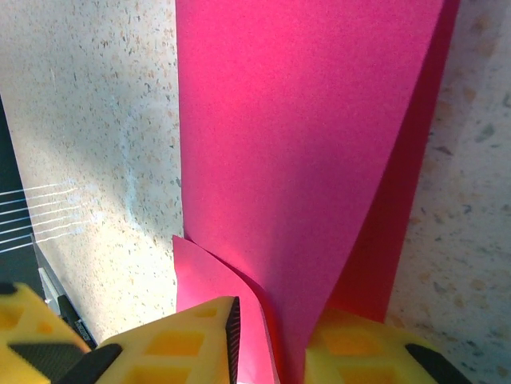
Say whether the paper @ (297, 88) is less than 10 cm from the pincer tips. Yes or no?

yes

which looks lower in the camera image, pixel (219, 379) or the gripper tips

pixel (219, 379)

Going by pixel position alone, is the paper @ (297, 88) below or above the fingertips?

above

